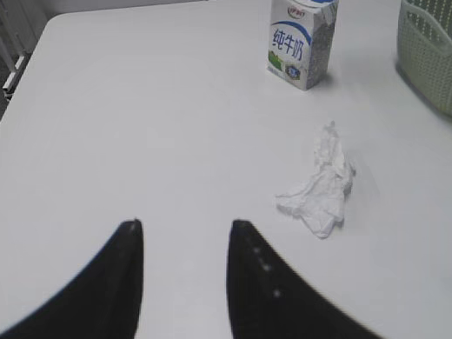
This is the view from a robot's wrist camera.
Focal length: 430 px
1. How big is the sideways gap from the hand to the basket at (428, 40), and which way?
About 9.3 in right, I think.
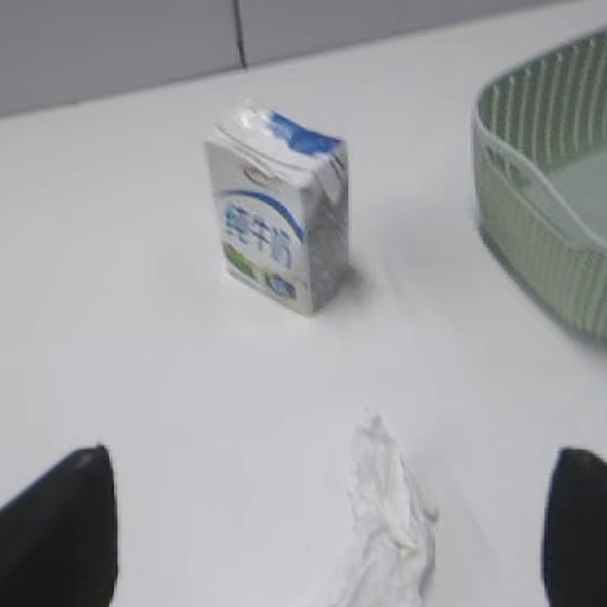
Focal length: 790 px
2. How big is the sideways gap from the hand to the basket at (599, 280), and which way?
About 4.6 in right, I think.
